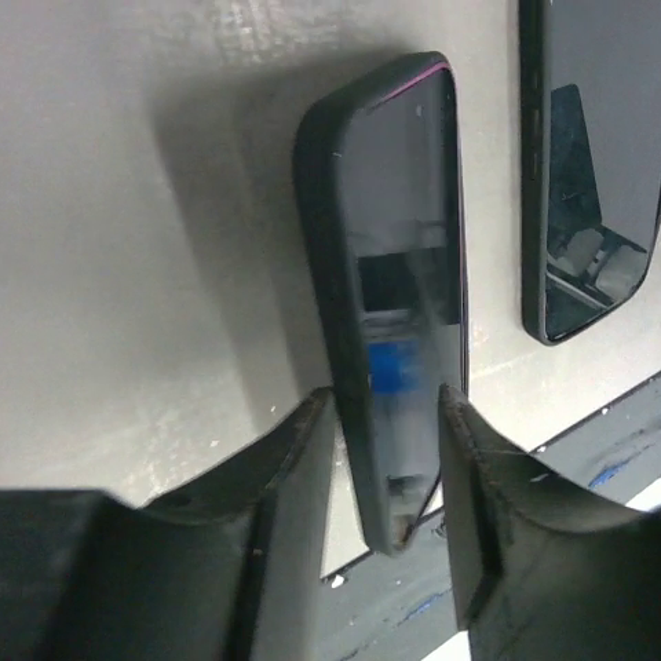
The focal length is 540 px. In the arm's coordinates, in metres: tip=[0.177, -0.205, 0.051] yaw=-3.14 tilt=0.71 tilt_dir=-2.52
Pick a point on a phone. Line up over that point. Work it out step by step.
Phone: pixel (376, 159)
Going straight down, the gripper lands at: (369, 387)
Gap right in the image ≈ 0.006 m
Gap up in the image ≈ 0.062 m
Image right, in the arm's axes = (cos(yaw), sin(yaw)) = (cos(-3.14), sin(-3.14)) = (-1.000, -0.002)
Image up, in the arm's axes = (-sin(yaw), cos(yaw)) = (0.002, -1.000)
Move = gap right × image right + gap up × image up = 0.006 × (-1.000, -0.002) + 0.062 × (0.002, -1.000) = (-0.006, -0.062) m
Goal = tip + move = (0.177, -0.205) + (-0.006, -0.062) = (0.171, -0.267) m
Length of the move = √((-0.006)² + (-0.062)²) = 0.062 m
Lined up before the move (within 0.02 m)? 0.062 ≥ 0.02, so no
